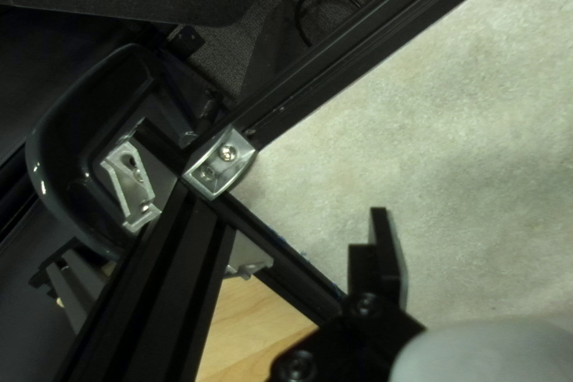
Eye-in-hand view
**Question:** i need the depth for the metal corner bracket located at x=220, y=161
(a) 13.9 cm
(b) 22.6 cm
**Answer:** b

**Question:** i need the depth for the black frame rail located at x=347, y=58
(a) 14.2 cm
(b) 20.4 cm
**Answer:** b

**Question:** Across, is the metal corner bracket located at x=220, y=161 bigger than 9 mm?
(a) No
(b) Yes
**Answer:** b

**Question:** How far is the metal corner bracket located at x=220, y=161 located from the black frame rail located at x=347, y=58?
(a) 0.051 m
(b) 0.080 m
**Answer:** b

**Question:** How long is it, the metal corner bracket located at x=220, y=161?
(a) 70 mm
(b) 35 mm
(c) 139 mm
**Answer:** b

